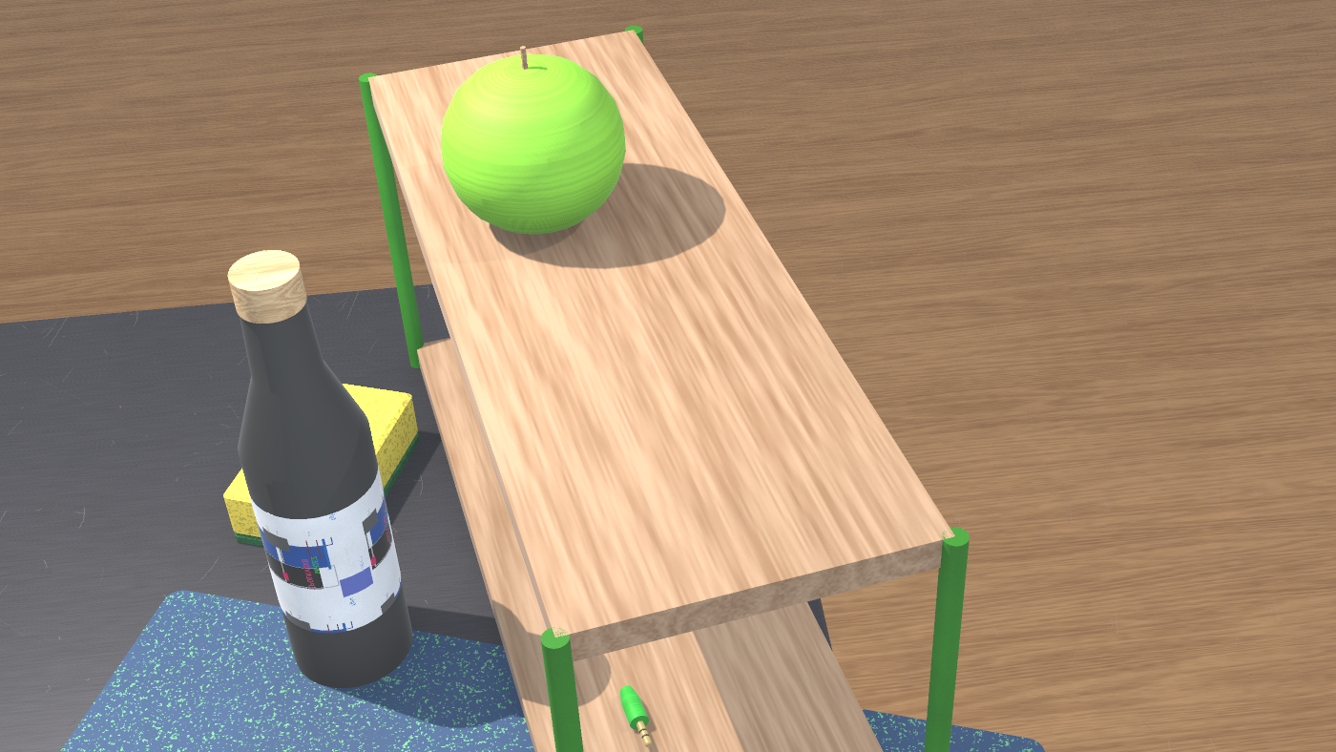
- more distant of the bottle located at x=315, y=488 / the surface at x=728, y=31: the surface at x=728, y=31
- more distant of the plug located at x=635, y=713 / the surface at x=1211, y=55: the surface at x=1211, y=55
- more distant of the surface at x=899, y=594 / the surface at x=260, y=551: the surface at x=899, y=594
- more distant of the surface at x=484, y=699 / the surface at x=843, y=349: the surface at x=843, y=349
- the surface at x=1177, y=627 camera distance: 204 cm
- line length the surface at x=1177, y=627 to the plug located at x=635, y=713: 143 cm
